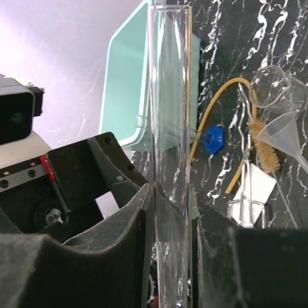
Give the depth of the spot at pixel (229, 81) relative to the camera. A rough figure will do. Answer in a sentence.
I'd estimate 51 centimetres.
Which is closer: the funnel seen at (286, 134), the spot at pixel (86, 156)? Answer in a sentence.
Pretty sure it's the spot at pixel (86, 156).
ok so the spot at pixel (211, 39) and the spot at pixel (293, 30), which one is further away from the camera in this shot
Answer in a sentence.
It's the spot at pixel (211, 39).
What's the range from the camera to the brush seen at (263, 151)? A rough figure will do. Tell me briefly.
40 centimetres.
What's the range from the camera to the spot at pixel (126, 167)? A rough figure will do. Tell me briefly.
Depth: 24 centimetres.
Work out how far the spot at pixel (289, 163) is from the camera's viewpoint. A rough figure will do. Tell me briefly.
Around 38 centimetres.
The spot at pixel (179, 165) — depth? A rough figure will do. Answer in a sentence.
I'd say 14 centimetres.
How far is it from the funnel seen at (286, 134) over to the spot at pixel (293, 30)? A rough figure will do. Tell me briefly.
Around 17 centimetres, point to point.
